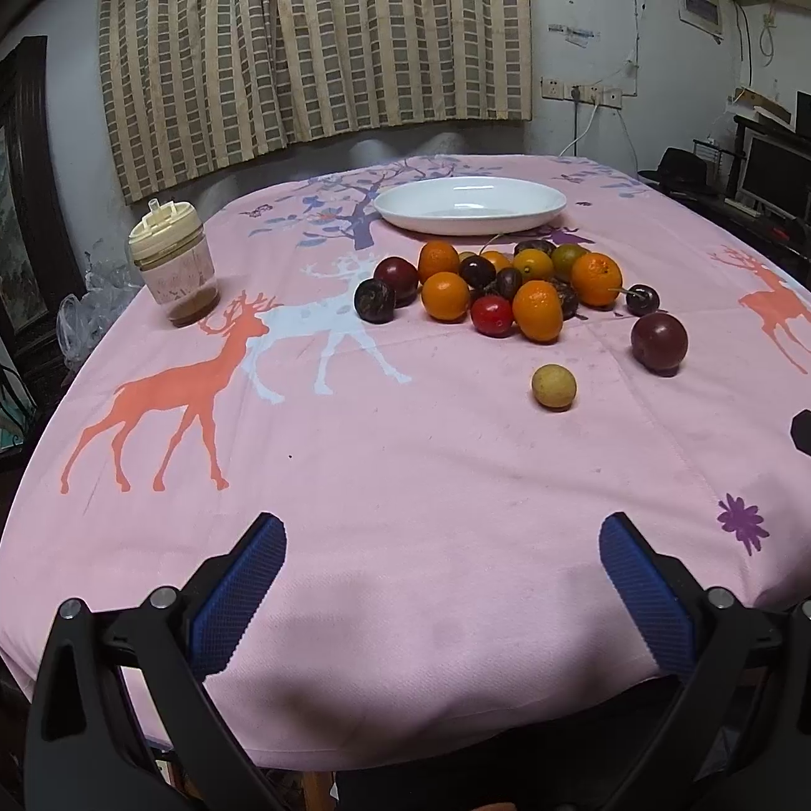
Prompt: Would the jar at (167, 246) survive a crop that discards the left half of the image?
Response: no

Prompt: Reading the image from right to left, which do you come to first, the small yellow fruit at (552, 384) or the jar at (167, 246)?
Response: the small yellow fruit

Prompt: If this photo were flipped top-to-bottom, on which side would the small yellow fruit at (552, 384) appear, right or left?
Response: right

